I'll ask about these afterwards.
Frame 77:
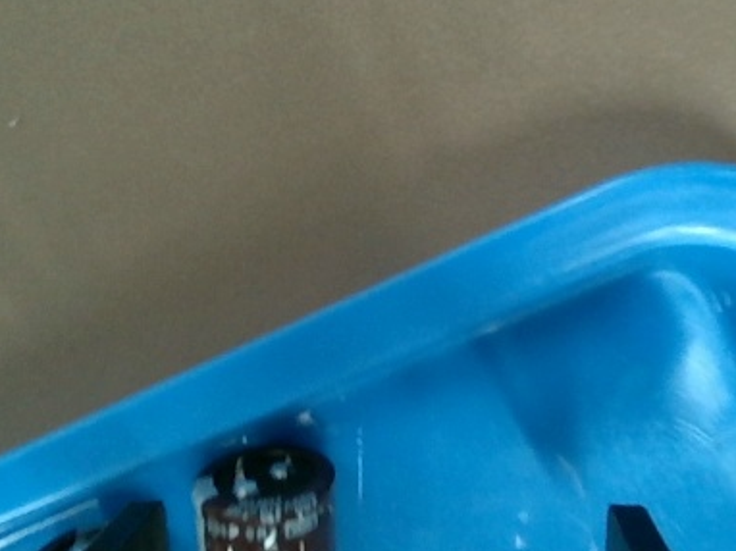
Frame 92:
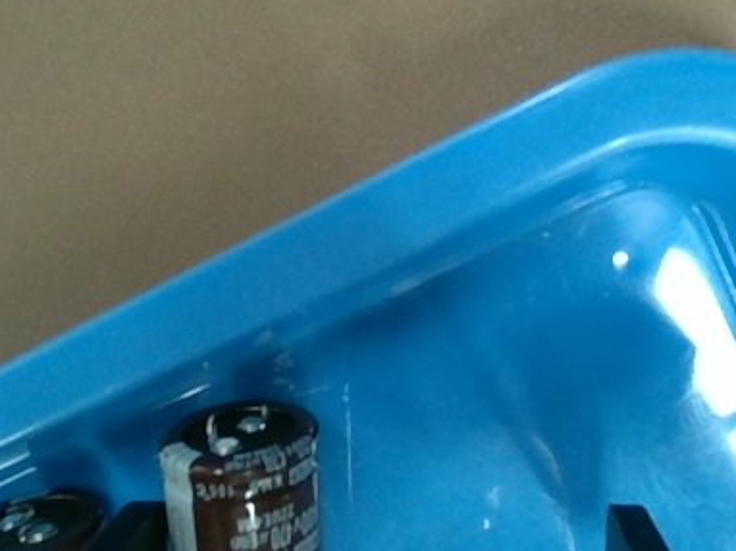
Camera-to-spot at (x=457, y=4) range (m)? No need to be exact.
0.14 meters
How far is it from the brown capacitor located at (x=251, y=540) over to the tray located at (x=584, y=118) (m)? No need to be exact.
0.09 meters
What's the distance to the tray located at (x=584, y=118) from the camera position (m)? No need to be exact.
0.11 meters
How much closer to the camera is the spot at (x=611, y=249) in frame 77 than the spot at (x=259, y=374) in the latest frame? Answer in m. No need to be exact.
0.04 meters
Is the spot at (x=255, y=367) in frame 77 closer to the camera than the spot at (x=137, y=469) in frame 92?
Yes
